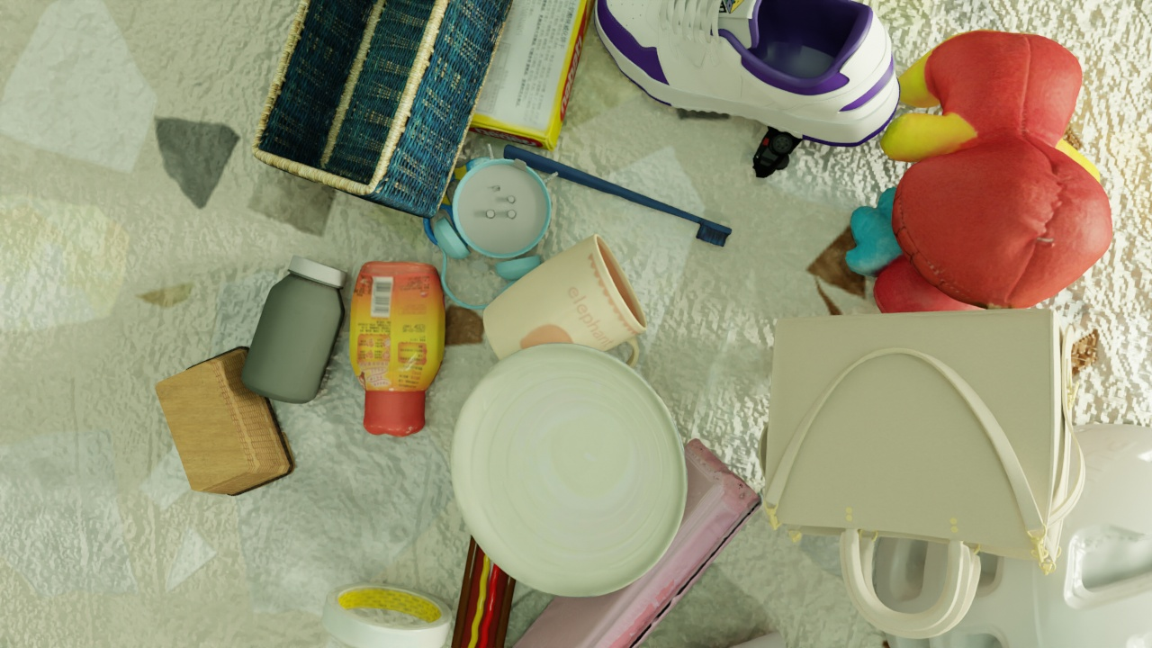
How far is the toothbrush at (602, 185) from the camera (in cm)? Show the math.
Edge pixels: (502, 151), (727, 238)
True size parallel to the image plane: about 18.9 cm
Apparent size = sqrt((727 - 502)^2 + (238 - 151)^2) = 241 px
Focal length: about 830 px
Distance from the camera = focal length * true size / apparent size = 830 * 18.9 / 241 = 65.1 cm
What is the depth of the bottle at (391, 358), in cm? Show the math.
Edge pixels: (399, 261), (394, 436)
True size parallel to the image plane: about 13.6 cm
Apparent size = sqrt((399 - 394)^2 + (436 - 261)^2) = 175 px
Distance from the camera = focal length * true size / apparent size = 830 * 13.6 / 175 = 64.5 cm
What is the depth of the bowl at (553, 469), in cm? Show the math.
Edge pixels: (566, 343), (566, 596)
True size parallel to the image plane: about 18.2 cm
Apparent size = 596 - 343 = 253 px
Distance from the camera = focal length * true size / apparent size = 830 * 18.2 / 253 = 59.7 cm
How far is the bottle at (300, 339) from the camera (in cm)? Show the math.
Edge pixels: (319, 262), (272, 400)
True size parallel to the image plane: about 11.4 cm
Apparent size = sqrt((319 - 272)^2 + (400 - 262)^2) = 146 px
Distance from the camera = focal length * true size / apparent size = 830 * 11.4 / 146 = 64.8 cm
